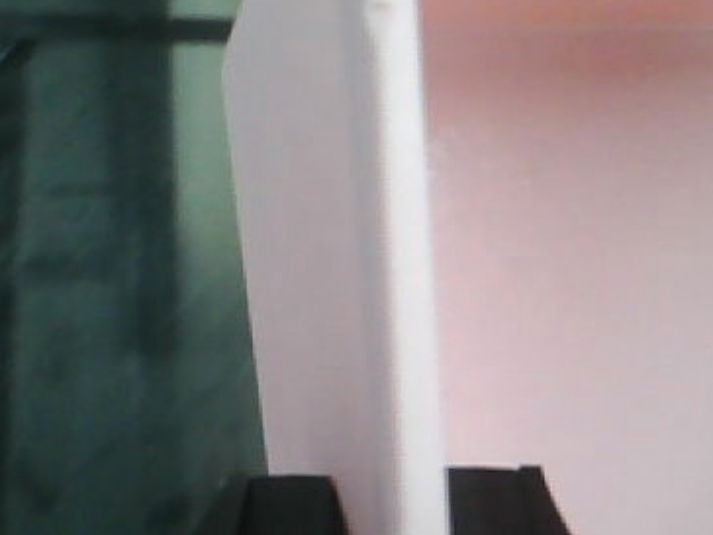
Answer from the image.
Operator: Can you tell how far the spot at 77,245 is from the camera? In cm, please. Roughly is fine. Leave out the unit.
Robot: 39
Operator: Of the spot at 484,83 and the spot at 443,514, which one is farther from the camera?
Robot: spot at 484,83
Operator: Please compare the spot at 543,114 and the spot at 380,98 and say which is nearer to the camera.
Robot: spot at 380,98
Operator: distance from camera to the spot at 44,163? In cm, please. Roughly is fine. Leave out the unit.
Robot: 41
